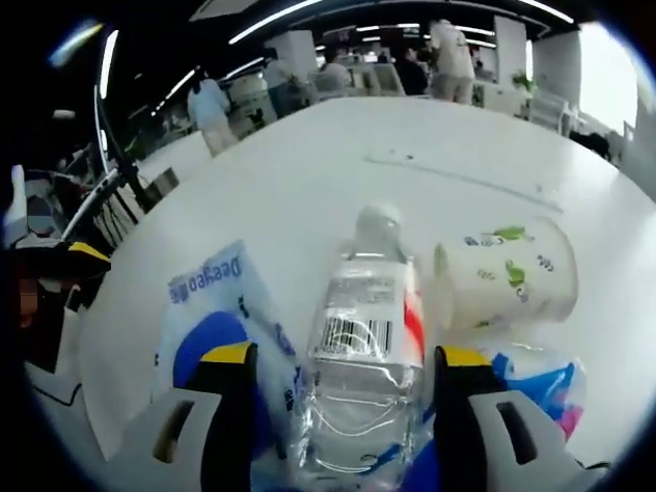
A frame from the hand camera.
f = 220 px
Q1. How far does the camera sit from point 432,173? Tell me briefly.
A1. Maybe 9.7 inches.

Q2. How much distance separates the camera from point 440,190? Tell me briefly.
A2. The depth is 8.7 inches.

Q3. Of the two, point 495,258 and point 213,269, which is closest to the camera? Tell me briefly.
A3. Closer: point 495,258

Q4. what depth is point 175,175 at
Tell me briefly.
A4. That's 57.2 inches.

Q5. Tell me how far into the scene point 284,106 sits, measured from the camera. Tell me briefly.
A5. It's 114.8 inches away.

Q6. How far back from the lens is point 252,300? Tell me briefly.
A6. The camera is 6.1 inches from point 252,300.

